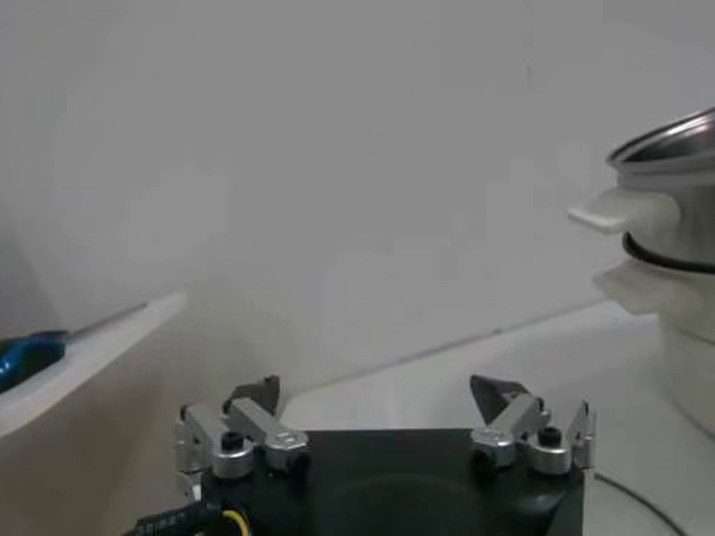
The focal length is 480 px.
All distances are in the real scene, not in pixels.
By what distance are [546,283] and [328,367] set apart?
0.332m

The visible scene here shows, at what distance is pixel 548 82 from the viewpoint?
0.611 meters

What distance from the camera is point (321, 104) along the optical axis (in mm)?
634

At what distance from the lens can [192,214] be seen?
678mm

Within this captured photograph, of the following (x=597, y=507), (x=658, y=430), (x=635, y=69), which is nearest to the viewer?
(x=597, y=507)

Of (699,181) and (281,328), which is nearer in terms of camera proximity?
(699,181)

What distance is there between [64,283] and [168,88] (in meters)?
0.334

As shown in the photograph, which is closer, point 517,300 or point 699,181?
point 699,181

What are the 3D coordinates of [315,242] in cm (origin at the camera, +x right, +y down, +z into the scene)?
(-6.0, -3.5, 67.4)

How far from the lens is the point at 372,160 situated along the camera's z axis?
2.117 ft

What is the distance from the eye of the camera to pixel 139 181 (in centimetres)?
67.4

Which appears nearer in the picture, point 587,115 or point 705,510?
point 705,510

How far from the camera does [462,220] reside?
0.654 m

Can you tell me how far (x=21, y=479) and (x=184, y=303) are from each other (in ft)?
1.576

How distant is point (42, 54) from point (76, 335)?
39.3 centimetres

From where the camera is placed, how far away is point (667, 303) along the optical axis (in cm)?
31.5

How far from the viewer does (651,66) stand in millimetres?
598

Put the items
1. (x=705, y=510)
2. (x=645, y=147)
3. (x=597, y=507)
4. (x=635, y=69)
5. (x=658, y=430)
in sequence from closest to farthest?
(x=705, y=510), (x=597, y=507), (x=658, y=430), (x=645, y=147), (x=635, y=69)

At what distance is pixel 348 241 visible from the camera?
2.200 ft

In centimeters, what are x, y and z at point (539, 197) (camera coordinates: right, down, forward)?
(24.0, -9.3, 64.0)

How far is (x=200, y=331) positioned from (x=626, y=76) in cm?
67.1

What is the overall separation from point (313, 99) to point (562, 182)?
34.4 cm

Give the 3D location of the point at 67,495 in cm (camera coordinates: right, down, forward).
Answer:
(-50.0, 39.2, 80.3)
